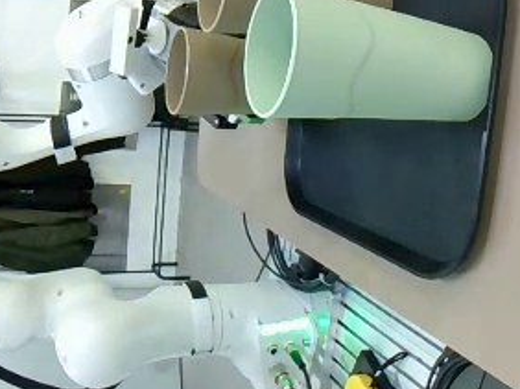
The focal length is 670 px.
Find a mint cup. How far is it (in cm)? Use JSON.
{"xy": [327, 56], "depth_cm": 38.2}
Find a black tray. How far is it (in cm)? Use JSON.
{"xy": [391, 185], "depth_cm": 57.5}
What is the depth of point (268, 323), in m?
0.990
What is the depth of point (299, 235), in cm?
75.2
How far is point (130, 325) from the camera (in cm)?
90.4
